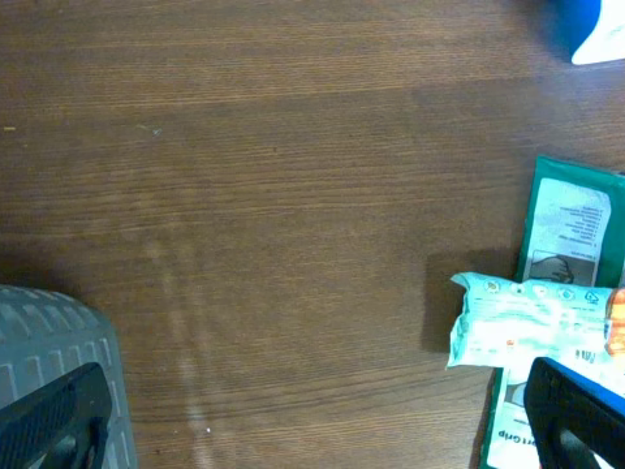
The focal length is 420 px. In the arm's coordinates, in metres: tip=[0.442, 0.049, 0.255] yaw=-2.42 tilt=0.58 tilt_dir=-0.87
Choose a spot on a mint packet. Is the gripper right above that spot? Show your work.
Mint packet: pixel (607, 223)
Spot straight below the gripper: (314, 314)
Gap right in the picture ≈ 0.248 m
Gap up in the picture ≈ 0.077 m
Picture right, in the arm's axes = (cos(yaw), sin(yaw)) = (cos(-2.42), sin(-2.42)) = (-0.751, -0.661)
Picture up, in the arm's axes = (-sin(yaw), cos(yaw)) = (0.661, -0.751)
Move = gap right · picture right + gap up · picture up = 0.248 · (-0.751, -0.661) + 0.077 · (0.661, -0.751) = (-0.135, -0.222) m
Goal = tip + move = (0.442, 0.049) + (-0.135, -0.222) = (0.307, -0.173) m
Distance to move = √((-0.135)² + (-0.222)²) = 0.260 m
Lined up (within 0.02 m)? 0.260 ≥ 0.02, so no
